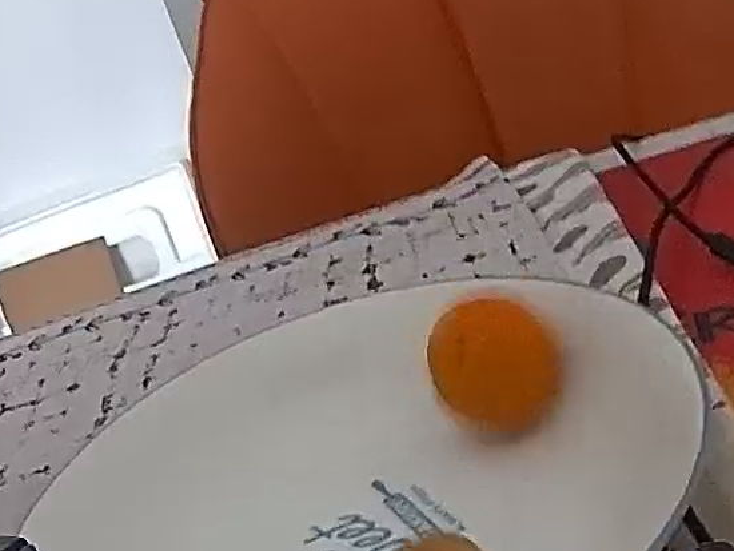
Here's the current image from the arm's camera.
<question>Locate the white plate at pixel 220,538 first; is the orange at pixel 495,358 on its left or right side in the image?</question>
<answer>right</answer>
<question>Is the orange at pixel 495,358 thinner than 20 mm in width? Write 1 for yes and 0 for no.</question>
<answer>0</answer>
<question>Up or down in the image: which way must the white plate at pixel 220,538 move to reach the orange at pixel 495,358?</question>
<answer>up</answer>
